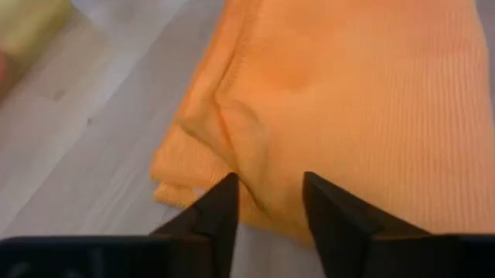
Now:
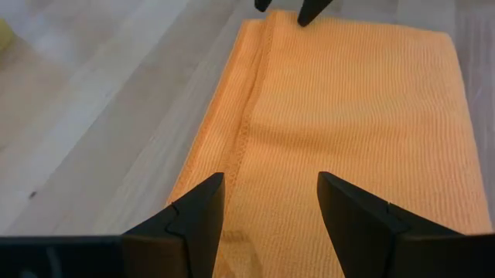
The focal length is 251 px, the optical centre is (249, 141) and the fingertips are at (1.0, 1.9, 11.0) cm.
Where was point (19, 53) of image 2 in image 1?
[76, 21]
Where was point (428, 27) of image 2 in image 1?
out of view
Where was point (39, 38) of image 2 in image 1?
[91, 10]
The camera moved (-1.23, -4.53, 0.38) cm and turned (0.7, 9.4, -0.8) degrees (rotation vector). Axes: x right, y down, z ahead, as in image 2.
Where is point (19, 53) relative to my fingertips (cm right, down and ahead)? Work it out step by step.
Same point in image 1: (76, 21)
Lens distortion: small
With the camera's turn undone = (76, 21) rotated by (-0.7, -9.4, 0.8) degrees = (10, 5)
Disparity in y = 5 − 53 = -48 px
Pixels from centre = 5 − 141 = -136 px
Depth = (focal length × move down − pixels from centre × move ahead) / disparity = (251 × (-4.53) − (-136) × 0.38) / (-48) = (-1137.03 − (-51.68)) / (-48) = -1085.35 / (-48) = 22.6 cm
Right of the camera ≈ -20.9 cm
Down from the camera ≈ -8.0 cm
From the fingertips = (right, down, depth) − fingertips = (-20.9, -8.0, 22.6) − (1.0, 1.9, 11.0) = (-21.9, -9.9, 11.6) cm
Between the fingers? no
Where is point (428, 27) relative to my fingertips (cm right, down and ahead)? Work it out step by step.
Same point in image 1: out of view, so can't triangulate
Depth ≈ 21.1 cm
Right of the camera ≈ 15.2 cm
Down from the camera ≈ -9.7 cm
From the fingertips = (right, down, depth) − fingertips = (15.2, -9.7, 21.1) − (1.0, 1.9, 11.0) = (14.2, -11.6, 10.1) cm
Between the fingers? no
